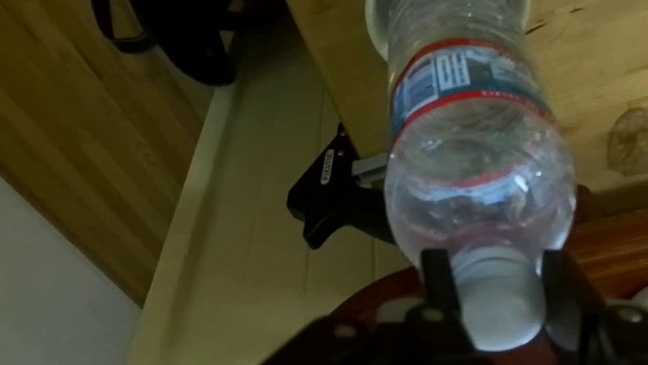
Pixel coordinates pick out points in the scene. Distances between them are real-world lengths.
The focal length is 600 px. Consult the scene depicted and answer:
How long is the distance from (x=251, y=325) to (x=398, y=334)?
0.555 metres

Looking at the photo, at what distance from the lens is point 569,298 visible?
13.6 cm

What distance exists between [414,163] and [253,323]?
50.9cm

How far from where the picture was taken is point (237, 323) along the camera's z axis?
2.179 feet

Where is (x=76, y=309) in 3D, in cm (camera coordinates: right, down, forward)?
(-70.7, 36.9, 179.0)

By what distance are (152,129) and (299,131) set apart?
2.524ft

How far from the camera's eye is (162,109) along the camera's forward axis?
152.7 cm

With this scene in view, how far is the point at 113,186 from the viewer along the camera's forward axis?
5.561ft

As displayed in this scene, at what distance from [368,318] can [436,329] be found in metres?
0.279

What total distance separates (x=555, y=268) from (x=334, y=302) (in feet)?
1.662

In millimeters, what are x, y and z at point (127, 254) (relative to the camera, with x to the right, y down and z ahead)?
(-589, 221, 1875)

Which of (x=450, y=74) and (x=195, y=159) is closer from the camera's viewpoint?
(x=450, y=74)

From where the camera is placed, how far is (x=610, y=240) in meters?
0.341

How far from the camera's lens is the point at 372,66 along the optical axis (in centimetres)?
42.9

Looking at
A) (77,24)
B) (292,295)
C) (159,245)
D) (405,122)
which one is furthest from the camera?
(159,245)

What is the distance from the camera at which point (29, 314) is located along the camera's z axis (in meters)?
1.641

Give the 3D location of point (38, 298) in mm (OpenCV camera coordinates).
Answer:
(-758, 313, 1677)

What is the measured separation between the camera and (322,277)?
2.227 feet

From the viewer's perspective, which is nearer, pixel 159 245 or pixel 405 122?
pixel 405 122

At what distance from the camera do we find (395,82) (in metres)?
0.233

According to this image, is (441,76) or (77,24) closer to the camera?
(441,76)

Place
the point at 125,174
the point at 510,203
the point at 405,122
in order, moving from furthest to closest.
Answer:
the point at 125,174 > the point at 405,122 > the point at 510,203

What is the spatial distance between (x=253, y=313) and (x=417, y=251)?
20.15 inches
